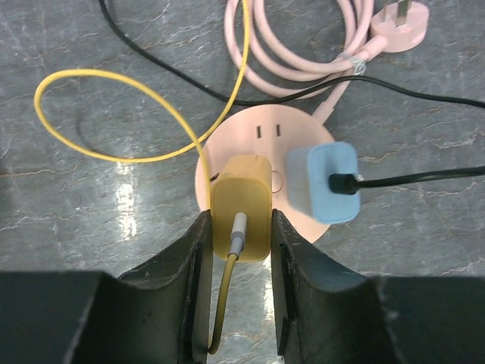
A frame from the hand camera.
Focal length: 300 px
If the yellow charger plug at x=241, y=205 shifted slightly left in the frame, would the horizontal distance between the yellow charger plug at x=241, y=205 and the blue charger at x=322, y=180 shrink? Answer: no
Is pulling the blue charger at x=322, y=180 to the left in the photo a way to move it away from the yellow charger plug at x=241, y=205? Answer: no
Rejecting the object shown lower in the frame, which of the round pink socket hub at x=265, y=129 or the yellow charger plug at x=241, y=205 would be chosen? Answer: the round pink socket hub
